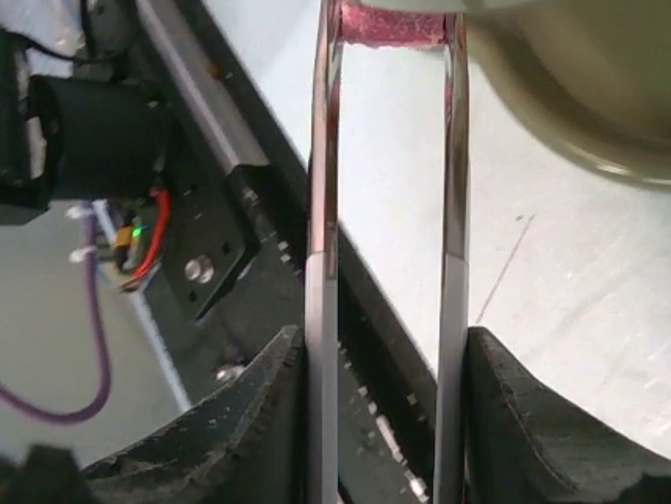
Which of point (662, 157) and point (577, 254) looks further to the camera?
point (577, 254)

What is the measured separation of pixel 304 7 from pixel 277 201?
0.293 ft

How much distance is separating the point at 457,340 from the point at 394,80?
0.166 m

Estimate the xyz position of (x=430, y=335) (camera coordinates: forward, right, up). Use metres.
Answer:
(0.263, 0.038, -0.033)

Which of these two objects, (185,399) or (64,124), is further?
(185,399)

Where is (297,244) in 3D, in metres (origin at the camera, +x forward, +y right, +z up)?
(0.321, -0.017, 0.003)

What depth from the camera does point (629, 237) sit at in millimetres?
205

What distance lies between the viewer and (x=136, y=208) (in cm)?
38.6

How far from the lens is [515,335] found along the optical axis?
0.774ft

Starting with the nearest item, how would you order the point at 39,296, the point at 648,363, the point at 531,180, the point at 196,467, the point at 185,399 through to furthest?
the point at 196,467 → the point at 648,363 → the point at 531,180 → the point at 185,399 → the point at 39,296

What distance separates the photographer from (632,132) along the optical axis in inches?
7.55

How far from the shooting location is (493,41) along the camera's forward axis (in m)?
0.218

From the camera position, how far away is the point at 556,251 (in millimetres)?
223

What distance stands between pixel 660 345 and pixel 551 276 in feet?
0.137

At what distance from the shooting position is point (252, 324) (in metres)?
0.337

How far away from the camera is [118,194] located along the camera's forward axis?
36.1 cm

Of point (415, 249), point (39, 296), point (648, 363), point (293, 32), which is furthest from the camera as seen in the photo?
point (39, 296)

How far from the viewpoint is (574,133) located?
20.0 centimetres

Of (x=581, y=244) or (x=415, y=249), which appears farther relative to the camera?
(x=415, y=249)

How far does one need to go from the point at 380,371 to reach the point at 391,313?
27mm

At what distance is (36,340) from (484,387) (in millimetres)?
496

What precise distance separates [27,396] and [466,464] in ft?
1.685

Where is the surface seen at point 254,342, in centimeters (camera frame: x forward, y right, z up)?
(33.7, -3.9, -4.5)
